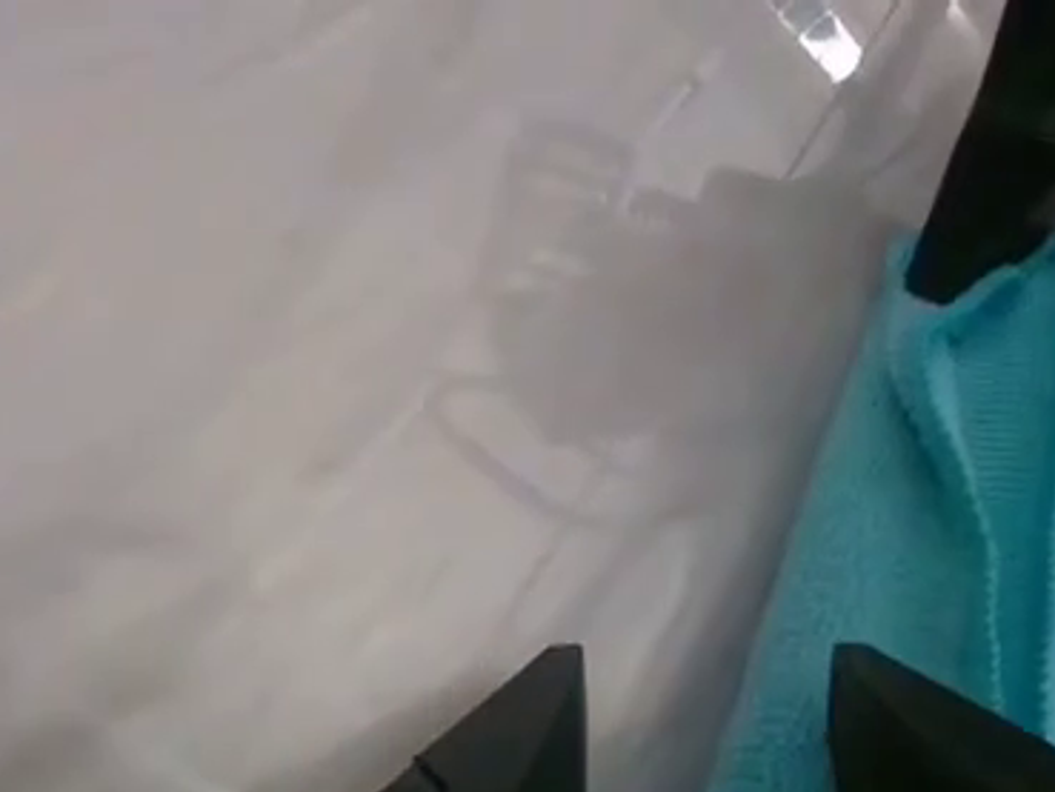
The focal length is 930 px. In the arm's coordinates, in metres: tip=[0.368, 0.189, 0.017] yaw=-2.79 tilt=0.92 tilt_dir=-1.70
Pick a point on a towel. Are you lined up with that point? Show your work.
Towel: at (1022, 544)
Going straight down, the gripper lands at: (596, 713)
Gap right in the image ≈ 0.080 m
Gap up in the image ≈ 0.037 m
Image right, in the arm's axes = (cos(yaw), sin(yaw)) = (cos(-2.79), sin(-2.79)) = (-0.939, -0.344)
Image up, in the arm's axes = (-sin(yaw), cos(yaw)) = (0.344, -0.939)
Move = gap right × image right + gap up × image up = 0.080 × (-0.939, -0.344) + 0.037 × (0.344, -0.939) = (-0.062, -0.062) m
Target = tip + move = (0.368, 0.189) + (-0.062, -0.062) = (0.306, 0.127) m
Distance to move = √((-0.062)² + (-0.062)²) = 0.088 m
Lined up (within 0.02 m)? 0.088 ≥ 0.02, so no
